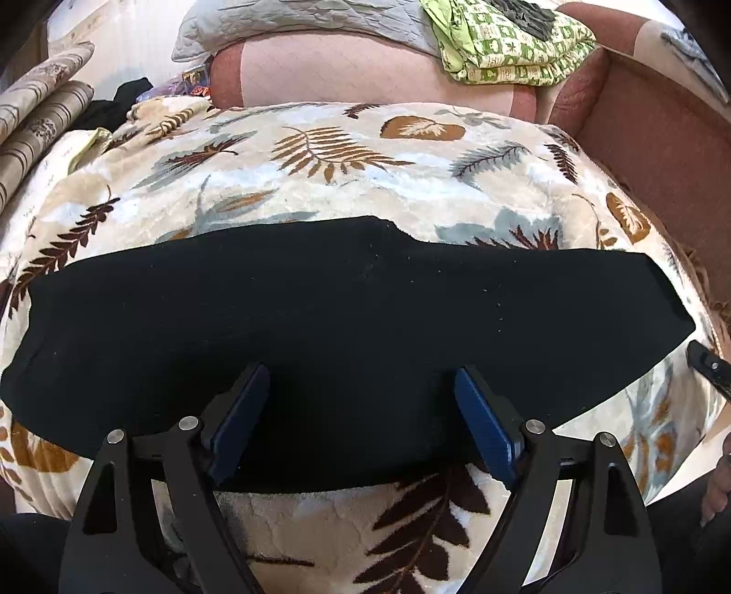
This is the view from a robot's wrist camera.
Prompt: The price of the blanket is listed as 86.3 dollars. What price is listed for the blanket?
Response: 86.3 dollars

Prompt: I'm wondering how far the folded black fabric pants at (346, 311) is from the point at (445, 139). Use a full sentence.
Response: distance from the point at (445, 139) to the folded black fabric pants at (346, 311) is roughly 13.2 inches

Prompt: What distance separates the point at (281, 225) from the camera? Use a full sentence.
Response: The point at (281, 225) has a depth from the camera of 6.8 inches.

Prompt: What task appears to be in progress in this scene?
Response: Handling or folding a black garment

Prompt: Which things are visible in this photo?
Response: The photo shows a black garment, a leaf-patterned blanket, a two-fingered gripper with blue pads, a pink and reddish-brown sofa, a grey quilted item, a green and white patterned cloth, striped cushions and part of a hand.

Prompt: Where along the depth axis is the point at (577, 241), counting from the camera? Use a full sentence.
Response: The picture puts the point at (577, 241) at a depth of 7.9 inches.

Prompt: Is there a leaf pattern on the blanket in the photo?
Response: Yes, the blanket is decorated with leaves.

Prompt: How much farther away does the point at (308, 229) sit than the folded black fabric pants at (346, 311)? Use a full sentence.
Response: Along the optical axis, the point at (308, 229) is offset behind the folded black fabric pants at (346, 311) by 1.4 inches.

